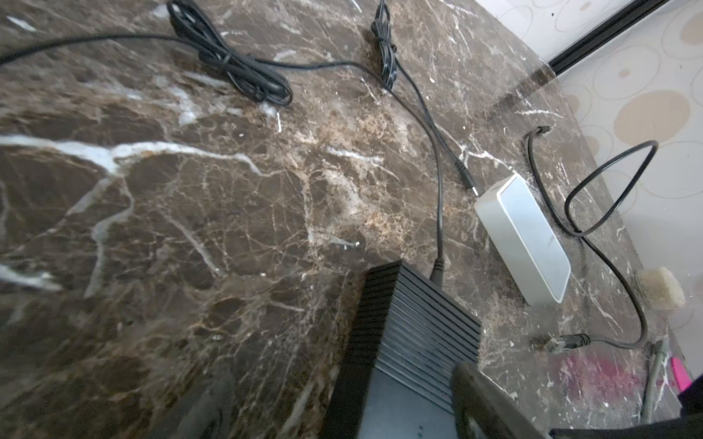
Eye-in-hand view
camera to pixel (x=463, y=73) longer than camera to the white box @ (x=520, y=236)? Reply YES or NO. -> YES
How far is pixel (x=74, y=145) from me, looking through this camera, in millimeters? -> Estimated at 99 millimeters.
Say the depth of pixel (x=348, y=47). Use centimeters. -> The camera is 22.0 centimeters from pixel (x=348, y=47).
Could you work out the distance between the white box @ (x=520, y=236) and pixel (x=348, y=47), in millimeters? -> About 203 millimeters, straight-line.
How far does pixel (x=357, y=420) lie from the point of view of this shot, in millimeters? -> 102 millimeters, roughly.
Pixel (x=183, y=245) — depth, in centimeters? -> It's 10.9 centimeters away.
